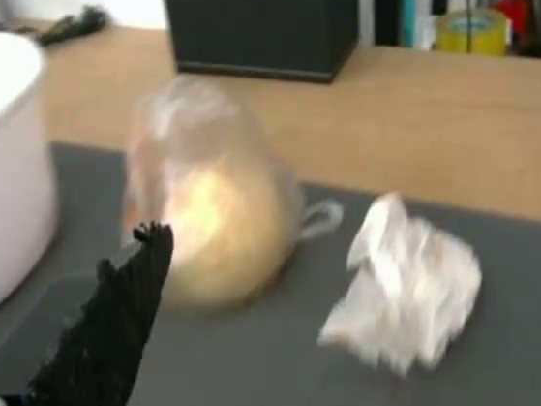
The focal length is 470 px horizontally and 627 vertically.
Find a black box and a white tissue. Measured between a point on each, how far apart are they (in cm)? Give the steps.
Black box: pixel (258, 6), depth ≈ 50.7 cm
White tissue: pixel (406, 303), depth ≈ 24.3 cm
Offset across the image ≈ 24.3 cm
Depth offset = 50.7 - 24.3 = 26.4 cm
Distance = √(offset across the image² + depth offset²) = √(24.3² + 26.4²) = 35.9 cm
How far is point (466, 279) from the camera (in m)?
0.267
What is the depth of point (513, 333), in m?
0.263
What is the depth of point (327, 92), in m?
0.503
